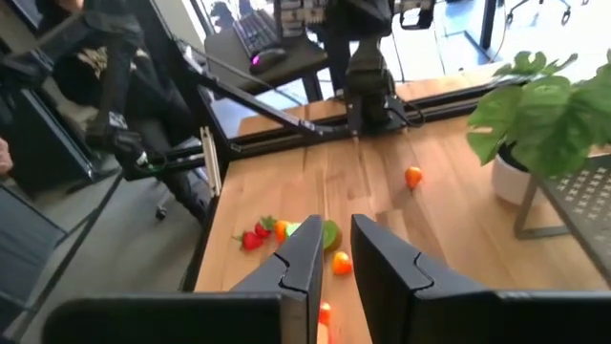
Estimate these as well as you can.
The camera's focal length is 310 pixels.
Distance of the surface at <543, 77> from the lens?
0.335 meters.

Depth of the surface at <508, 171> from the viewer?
0.434 meters.

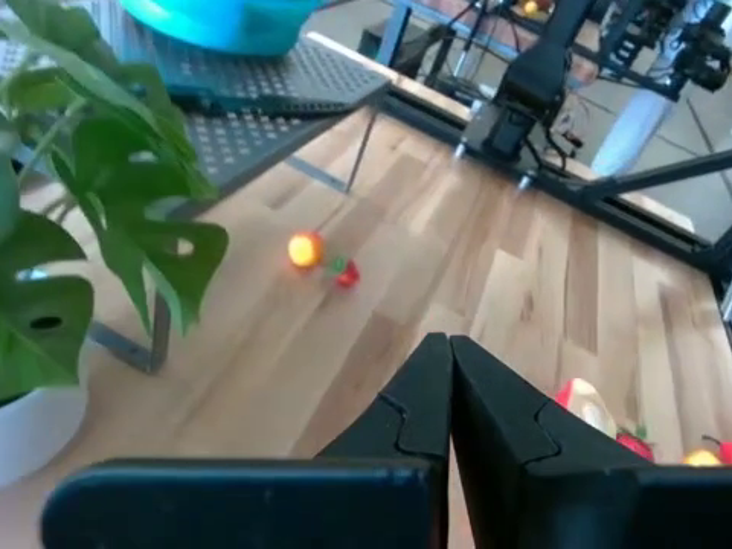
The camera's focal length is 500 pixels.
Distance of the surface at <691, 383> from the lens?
0.507 meters.

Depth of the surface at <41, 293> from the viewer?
0.181 meters.

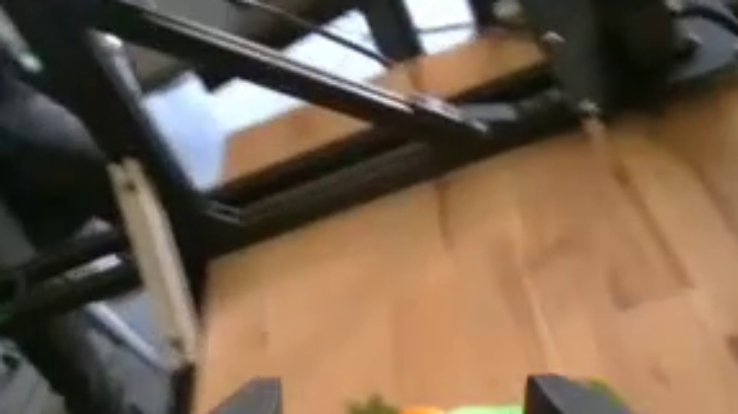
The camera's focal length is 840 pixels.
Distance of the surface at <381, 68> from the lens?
0.785 meters.

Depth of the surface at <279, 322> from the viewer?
0.567 meters.

